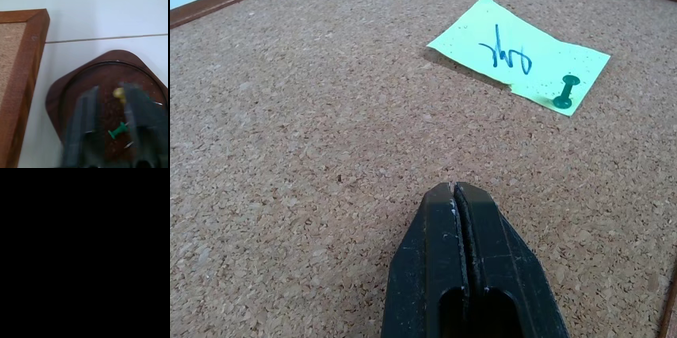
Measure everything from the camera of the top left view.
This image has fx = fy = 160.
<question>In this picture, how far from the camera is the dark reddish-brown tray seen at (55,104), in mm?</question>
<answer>129 millimeters from the camera.</answer>
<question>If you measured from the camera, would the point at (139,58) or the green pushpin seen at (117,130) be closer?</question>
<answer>Pretty sure it's the green pushpin seen at (117,130).</answer>
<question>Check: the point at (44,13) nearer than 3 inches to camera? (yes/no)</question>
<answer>no</answer>
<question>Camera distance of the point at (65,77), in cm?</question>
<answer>I'd say 13.6 centimeters.</answer>
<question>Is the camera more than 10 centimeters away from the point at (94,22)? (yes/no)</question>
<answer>yes</answer>
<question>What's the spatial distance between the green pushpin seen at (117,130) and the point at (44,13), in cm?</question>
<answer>About 13.9 centimeters apart.</answer>
